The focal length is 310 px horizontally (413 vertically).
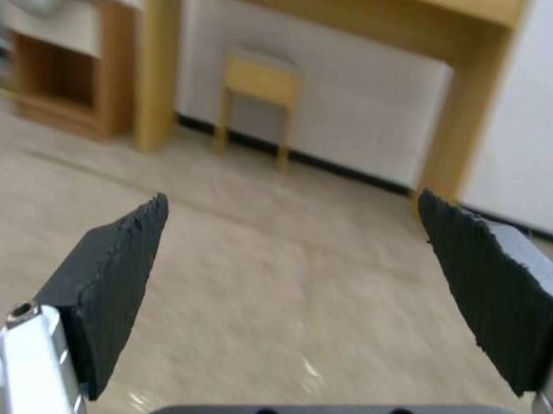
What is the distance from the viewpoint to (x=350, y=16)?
1.461 metres

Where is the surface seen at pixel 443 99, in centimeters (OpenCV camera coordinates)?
(80.7, -38.9, 149.5)

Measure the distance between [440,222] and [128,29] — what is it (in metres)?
1.627

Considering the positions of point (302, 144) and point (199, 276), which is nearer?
point (199, 276)

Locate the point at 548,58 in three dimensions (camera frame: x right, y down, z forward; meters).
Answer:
(1.331, -0.546, 1.527)

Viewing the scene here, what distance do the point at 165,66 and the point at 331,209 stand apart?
93.1cm

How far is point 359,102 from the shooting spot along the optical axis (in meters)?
1.711

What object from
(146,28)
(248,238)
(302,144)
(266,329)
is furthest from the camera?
(302,144)

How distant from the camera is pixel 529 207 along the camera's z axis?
1.743 metres

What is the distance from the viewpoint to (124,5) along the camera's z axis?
1.347 m

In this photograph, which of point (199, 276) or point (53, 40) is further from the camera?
point (53, 40)

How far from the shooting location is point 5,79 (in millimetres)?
1560

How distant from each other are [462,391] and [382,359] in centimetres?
19.8

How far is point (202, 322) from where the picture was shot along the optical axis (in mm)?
718

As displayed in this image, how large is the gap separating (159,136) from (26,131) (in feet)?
1.759

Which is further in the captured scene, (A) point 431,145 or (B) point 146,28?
(A) point 431,145

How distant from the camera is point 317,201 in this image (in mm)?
1433

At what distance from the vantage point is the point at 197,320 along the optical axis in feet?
2.356

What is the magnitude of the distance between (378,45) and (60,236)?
1550 millimetres

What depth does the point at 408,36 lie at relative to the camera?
145.4cm

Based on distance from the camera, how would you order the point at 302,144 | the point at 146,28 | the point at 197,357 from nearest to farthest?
the point at 197,357 < the point at 146,28 < the point at 302,144

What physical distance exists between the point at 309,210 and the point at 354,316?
521mm

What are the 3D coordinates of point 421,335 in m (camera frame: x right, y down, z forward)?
(0.411, 0.275, 0.877)
